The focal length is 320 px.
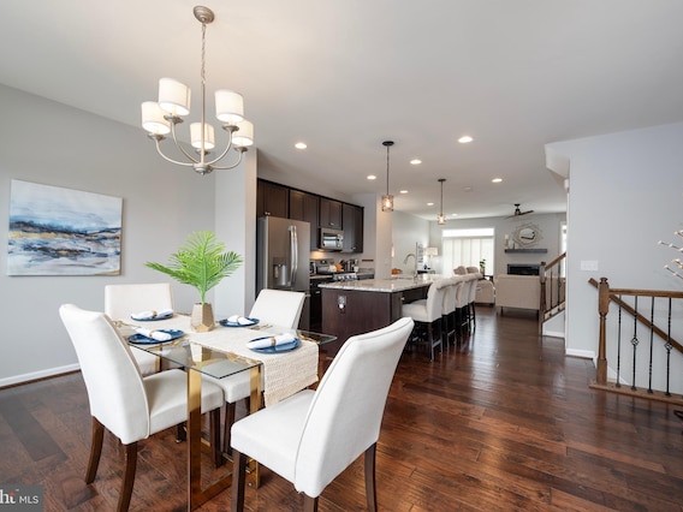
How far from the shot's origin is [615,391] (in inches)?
115

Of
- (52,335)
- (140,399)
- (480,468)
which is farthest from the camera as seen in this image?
(52,335)

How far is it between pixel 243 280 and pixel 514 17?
3686mm

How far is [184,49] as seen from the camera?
228 centimetres

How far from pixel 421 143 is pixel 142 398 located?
12.5 ft

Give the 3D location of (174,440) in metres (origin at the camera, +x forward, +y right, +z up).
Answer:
(2.13, -1.10, -1.22)

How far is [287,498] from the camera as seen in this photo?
1.62m

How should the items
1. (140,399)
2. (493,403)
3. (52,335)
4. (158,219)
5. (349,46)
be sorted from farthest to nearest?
(158,219) > (52,335) > (493,403) > (349,46) > (140,399)

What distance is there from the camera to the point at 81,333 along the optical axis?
1.41 metres

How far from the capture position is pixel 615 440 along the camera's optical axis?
6.99ft

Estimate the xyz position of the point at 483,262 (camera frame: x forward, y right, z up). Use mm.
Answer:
(10545, 4716, -217)

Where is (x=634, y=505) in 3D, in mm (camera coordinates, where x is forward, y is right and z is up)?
(1555, 1436, -1222)

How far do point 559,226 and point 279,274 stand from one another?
905 cm

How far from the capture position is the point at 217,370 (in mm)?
1397

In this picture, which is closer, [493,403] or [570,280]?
[493,403]

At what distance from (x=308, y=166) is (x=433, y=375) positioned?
3.54 meters

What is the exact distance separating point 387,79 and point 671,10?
5.63 feet

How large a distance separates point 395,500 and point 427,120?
10.7 feet

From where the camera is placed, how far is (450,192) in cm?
695

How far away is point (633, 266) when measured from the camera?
360cm

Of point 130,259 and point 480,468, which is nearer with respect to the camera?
point 480,468

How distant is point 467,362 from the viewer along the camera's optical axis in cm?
375

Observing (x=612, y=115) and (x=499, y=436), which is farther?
(x=612, y=115)
